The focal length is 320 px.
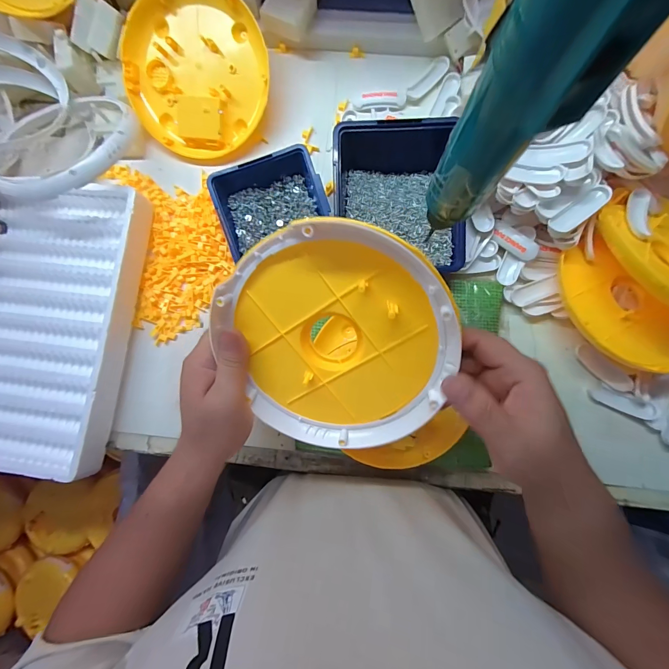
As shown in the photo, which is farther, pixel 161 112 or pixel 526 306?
pixel 161 112

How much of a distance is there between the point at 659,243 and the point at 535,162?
0.176 metres

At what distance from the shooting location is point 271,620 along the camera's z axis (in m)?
0.210

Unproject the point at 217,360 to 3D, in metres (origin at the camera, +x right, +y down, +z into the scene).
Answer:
(-0.092, 0.021, 0.254)

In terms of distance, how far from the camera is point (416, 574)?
9.47 inches

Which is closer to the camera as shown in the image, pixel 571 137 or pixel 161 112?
pixel 571 137

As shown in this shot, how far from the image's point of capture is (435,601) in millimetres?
219

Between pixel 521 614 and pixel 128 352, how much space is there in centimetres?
45.4

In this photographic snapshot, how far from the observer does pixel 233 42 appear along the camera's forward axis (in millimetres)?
404

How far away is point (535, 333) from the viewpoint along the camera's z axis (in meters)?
0.396

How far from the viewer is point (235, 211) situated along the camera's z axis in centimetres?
38.6

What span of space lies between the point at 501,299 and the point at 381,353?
22.4 centimetres

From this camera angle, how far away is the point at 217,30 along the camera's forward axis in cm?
39.9

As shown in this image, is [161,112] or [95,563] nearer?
[95,563]

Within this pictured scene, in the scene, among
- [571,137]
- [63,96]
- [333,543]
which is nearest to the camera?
[333,543]

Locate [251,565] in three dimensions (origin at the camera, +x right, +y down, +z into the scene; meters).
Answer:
(-0.065, 0.182, 0.255)

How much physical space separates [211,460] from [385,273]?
0.647ft

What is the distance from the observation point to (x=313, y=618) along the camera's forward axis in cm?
21.3

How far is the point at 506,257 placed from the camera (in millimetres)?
396

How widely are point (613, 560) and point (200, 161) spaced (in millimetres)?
599

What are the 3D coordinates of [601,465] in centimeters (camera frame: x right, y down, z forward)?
(31.5, 15.4, 38.1)

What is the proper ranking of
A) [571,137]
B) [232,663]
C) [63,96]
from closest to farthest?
[232,663] < [571,137] < [63,96]

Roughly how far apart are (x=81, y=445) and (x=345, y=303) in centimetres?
33.7
